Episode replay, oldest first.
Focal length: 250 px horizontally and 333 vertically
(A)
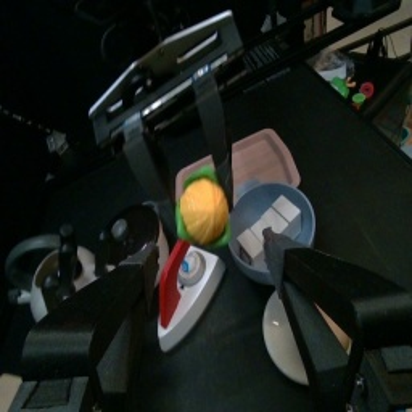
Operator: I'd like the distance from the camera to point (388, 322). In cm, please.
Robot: approximately 7.2 centimeters
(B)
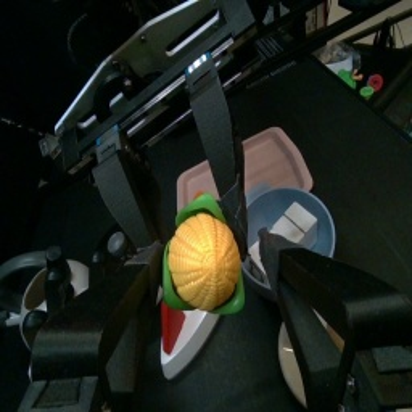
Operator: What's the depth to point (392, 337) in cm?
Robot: approximately 7.2 centimeters
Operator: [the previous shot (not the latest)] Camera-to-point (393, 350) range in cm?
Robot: approximately 7.1 centimeters
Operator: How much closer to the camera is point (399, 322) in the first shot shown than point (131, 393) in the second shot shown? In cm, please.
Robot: 2.6 centimeters
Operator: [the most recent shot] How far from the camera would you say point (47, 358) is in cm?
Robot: approximately 6.9 centimeters
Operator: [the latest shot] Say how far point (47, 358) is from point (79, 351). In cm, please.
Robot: approximately 0.9 centimeters
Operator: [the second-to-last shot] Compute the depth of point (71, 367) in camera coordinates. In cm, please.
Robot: approximately 6.9 centimeters
